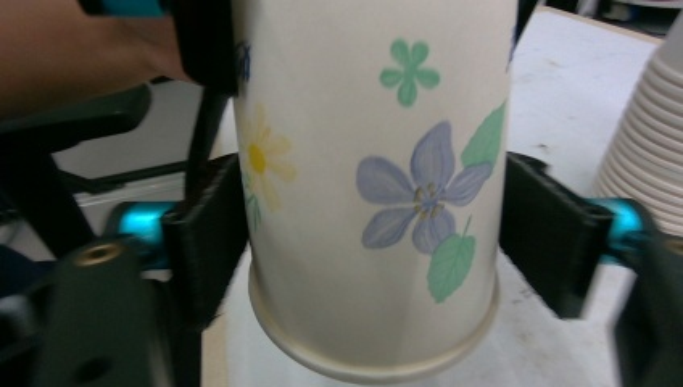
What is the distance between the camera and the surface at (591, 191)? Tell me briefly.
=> Maybe 22 centimeters.
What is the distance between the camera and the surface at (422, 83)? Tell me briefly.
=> Maybe 6 centimeters.
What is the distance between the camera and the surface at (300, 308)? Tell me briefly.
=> Maybe 8 centimeters.
